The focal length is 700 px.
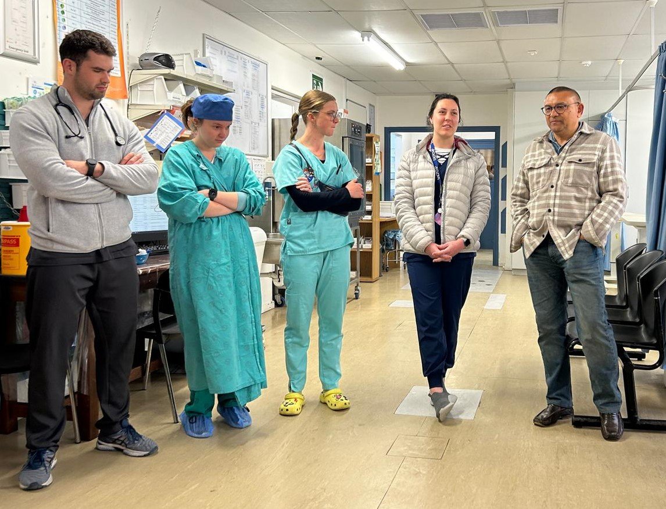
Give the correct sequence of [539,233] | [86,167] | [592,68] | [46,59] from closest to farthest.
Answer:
[86,167]
[539,233]
[46,59]
[592,68]

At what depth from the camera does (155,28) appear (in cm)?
475

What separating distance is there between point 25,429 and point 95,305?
62 cm

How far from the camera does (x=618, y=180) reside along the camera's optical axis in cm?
290

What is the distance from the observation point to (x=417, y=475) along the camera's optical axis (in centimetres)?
258

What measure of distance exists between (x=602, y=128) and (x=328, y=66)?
352 cm

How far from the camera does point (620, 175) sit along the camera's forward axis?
292cm

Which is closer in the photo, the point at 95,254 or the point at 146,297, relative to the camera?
the point at 95,254

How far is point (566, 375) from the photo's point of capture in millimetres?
3195

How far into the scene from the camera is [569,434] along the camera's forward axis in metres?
3.02

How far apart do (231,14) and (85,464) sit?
166 inches

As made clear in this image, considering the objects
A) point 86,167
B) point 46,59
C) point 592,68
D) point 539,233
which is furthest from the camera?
point 592,68

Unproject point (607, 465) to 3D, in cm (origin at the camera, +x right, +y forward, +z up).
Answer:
(105, 266, -81)

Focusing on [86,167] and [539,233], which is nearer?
[86,167]

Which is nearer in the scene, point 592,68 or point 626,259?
point 626,259

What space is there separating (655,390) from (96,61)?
321 centimetres

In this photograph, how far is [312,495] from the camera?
2414 millimetres

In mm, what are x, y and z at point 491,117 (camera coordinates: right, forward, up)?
(2435, 10656, 2105)

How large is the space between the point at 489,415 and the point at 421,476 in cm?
84

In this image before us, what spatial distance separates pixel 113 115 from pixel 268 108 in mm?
4033

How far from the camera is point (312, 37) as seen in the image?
671 cm

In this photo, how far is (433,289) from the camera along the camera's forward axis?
3197 millimetres

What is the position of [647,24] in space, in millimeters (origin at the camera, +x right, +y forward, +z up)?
(2746, 6070, 2011)
